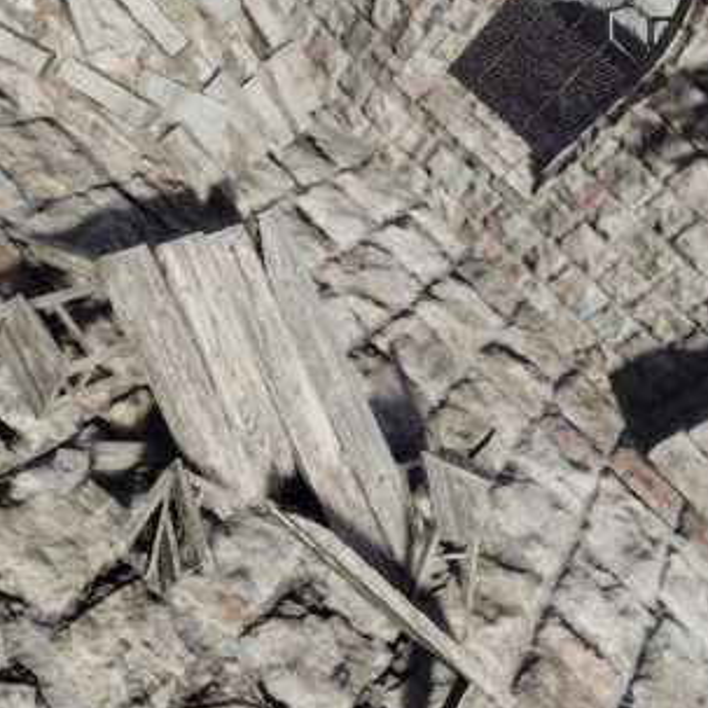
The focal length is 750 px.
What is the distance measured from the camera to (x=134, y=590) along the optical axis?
4.46m

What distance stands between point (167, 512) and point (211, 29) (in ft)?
17.1

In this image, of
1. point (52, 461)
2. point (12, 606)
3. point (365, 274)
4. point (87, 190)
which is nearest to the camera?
point (12, 606)

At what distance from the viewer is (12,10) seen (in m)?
6.13

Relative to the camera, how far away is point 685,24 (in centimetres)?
703

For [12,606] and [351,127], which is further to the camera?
[351,127]

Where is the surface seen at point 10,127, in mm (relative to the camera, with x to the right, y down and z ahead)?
(-2888, -1904, 5803)

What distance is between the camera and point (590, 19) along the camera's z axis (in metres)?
21.1

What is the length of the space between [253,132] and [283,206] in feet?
2.77

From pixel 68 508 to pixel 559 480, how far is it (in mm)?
4629

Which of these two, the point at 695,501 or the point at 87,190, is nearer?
the point at 87,190

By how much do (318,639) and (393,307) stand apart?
3.42m

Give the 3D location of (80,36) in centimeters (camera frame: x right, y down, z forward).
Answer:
(-248, -288, 626)

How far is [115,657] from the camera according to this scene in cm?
420

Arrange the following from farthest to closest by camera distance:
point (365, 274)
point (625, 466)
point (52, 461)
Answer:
1. point (625, 466)
2. point (365, 274)
3. point (52, 461)

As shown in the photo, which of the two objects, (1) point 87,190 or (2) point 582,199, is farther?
(2) point 582,199

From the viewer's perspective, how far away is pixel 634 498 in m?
7.88

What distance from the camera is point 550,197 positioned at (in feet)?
27.3

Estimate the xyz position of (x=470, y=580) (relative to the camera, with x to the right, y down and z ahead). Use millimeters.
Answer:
(811, 1635, 5857)

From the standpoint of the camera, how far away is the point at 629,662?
21.5 feet

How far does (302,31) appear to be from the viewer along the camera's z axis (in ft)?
28.7

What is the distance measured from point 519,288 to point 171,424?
5.39 m

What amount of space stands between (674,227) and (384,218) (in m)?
2.90
